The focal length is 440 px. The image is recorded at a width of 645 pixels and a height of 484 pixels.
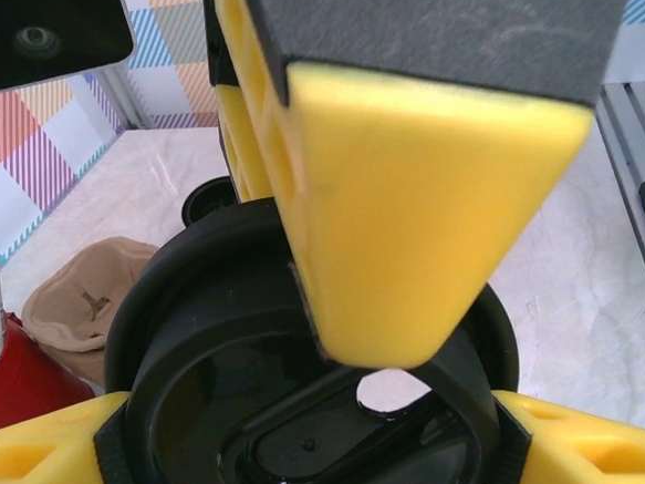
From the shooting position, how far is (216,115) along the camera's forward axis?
0.77 meters

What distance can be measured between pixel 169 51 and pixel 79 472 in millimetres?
756

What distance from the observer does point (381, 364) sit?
0.194 ft

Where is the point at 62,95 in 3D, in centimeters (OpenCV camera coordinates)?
(-40.3, -22.6, 65.8)

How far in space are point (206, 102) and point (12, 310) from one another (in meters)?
0.45

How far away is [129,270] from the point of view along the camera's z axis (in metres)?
0.36

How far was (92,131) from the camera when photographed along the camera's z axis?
2.349 ft

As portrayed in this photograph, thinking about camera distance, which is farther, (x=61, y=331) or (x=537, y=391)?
(x=537, y=391)

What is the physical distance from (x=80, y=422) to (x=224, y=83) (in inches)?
3.14

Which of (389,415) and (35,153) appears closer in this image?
(389,415)

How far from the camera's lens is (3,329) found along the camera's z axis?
292 millimetres

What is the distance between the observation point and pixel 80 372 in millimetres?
318

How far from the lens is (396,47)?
4.1 centimetres

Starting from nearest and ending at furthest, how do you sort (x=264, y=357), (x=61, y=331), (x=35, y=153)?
(x=264, y=357), (x=61, y=331), (x=35, y=153)

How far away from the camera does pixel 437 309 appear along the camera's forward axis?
55 mm

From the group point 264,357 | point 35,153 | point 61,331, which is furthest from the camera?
point 35,153

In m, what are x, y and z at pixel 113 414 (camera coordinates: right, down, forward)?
(-0.038, 0.031, 0.076)

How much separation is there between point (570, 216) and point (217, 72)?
433 mm

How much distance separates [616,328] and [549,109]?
38.3 cm

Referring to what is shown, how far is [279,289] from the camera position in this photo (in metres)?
0.07

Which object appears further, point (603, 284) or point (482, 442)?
point (603, 284)

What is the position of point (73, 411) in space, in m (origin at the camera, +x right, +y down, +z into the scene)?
(-0.046, 0.031, 0.077)

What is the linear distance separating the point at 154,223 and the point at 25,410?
0.28 meters
